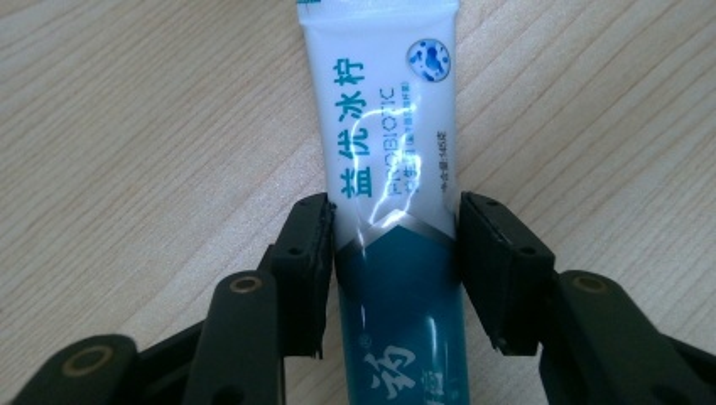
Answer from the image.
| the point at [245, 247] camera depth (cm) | 12 |
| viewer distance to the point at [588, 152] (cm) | 11 |
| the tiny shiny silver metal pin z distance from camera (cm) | no tiny shiny silver metal pin visible |
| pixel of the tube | [392, 169] |
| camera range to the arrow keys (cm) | not found |
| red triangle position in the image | can't see any red triangle |
